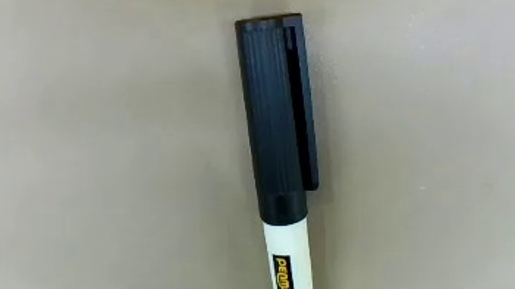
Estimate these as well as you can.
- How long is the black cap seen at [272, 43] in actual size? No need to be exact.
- About 2 inches
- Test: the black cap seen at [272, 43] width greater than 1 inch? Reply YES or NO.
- NO
